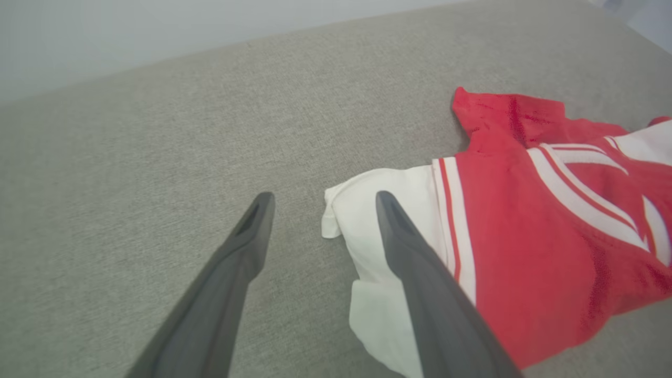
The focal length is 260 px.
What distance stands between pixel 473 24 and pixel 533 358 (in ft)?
1.24

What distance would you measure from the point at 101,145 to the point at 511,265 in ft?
1.09

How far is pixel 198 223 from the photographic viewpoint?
0.18 m

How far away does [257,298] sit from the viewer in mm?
161

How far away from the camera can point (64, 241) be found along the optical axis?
175 millimetres

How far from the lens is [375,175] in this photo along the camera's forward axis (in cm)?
19.3

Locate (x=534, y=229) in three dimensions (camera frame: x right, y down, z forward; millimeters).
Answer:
(135, 32, 167)

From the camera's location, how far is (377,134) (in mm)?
227

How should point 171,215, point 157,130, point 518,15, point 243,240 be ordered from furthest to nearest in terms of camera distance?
point 518,15, point 157,130, point 171,215, point 243,240

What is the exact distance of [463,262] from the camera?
6.43 inches

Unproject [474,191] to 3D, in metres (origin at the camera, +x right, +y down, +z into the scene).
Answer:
(0.104, 0.008, 0.186)

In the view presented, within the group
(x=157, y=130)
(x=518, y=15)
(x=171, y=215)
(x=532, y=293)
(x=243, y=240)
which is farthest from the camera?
(x=518, y=15)

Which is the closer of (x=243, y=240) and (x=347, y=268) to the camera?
(x=243, y=240)

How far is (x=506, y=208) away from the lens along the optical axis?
176 millimetres

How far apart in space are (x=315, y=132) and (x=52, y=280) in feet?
0.70

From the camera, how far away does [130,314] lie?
15.4cm

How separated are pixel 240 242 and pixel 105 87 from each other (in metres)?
0.31

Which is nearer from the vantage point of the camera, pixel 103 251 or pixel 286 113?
pixel 103 251

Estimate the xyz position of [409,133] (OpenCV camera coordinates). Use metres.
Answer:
(0.068, -0.043, 0.229)

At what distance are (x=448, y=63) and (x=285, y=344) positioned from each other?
0.31 metres

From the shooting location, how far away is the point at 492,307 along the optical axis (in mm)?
150

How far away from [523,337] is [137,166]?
0.30 m

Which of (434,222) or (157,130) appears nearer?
(434,222)
